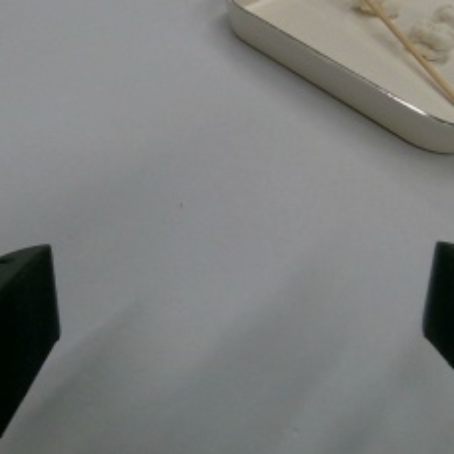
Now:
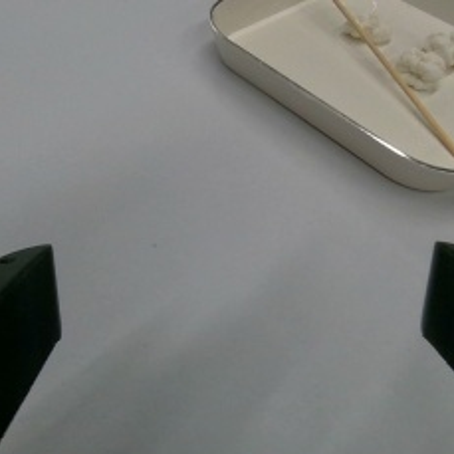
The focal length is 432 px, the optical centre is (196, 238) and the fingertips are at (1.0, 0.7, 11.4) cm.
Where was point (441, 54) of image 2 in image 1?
[451, 25]
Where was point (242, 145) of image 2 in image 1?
[262, 112]
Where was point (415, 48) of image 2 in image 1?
[425, 19]
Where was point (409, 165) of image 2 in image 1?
[431, 125]
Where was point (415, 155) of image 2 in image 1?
[436, 114]
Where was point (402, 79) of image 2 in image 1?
[415, 49]
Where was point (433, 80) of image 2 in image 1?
[445, 49]
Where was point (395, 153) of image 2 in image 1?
[416, 112]
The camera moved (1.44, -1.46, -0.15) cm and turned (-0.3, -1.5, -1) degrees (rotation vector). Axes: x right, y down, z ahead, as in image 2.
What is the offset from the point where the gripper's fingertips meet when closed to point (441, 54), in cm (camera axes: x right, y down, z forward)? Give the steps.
Match in image 1: (451, 25)
Lens distortion: small
Without the rotation = (451, 25) rotated by (0.3, 1.5, 1) degrees = (471, 23)
Shift in y = 23 - 54 = -31 px
Pixels from centre = 23 - 238 = -215 px
Depth = (focal length × move down - pixels from centre × move ahead) / shift = (432 × (-1.46) - (-215) × (-0.15)) / (-31) = (-630.72 - 32.25) / (-31) = -662.97 / (-31) = 21.4 cm
Right of the camera = (x - centre x) × depth / focal length = (441 - 196) × 21.4 / 432 = 12.1 cm
Down from the camera = (y - centre y) × depth / focal length = (54 - 238) × 21.4 / 432 = -9.1 cm
Offset = (right, down, depth) - fingertips = (12.1, -9.1, 21.4) - (1.0, 0.7, 11.4) = (11.1, -9.8, 10.0) cm
Would the fingertips close on that exact spot? no
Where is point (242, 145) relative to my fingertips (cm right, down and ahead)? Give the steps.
Match in image 1: (262, 112)
Lens distortion: small
Without the rotation = (262, 112) rotated by (0.3, 1.5, 1) degrees = (276, 110)
Shift in y = 110 - 145 = -35 px
Pixels from centre = 110 - 238 = -128 px
Depth = (focal length × move down - pixels from centre × move ahead) / shift = (432 × (-1.46) - (-128) × (-0.15)) / (-35) = (-630.72 - 19.2) / (-35) = -649.92 / (-35) = 18.6 cm
Right of the camera = (x - centre x) × depth / focal length = (242 - 196) × 18.6 / 432 = 2.0 cm
Down from the camera = (y - centre y) × depth / focal length = (145 - 238) × 18.6 / 432 = -4.0 cm
Offset = (right, down, depth) - fingertips = (2.0, -4.0, 18.6) - (1.0, 0.7, 11.4) = (1.0, -4.7, 7.2) cm
Would the fingertips close on that exact spot? no
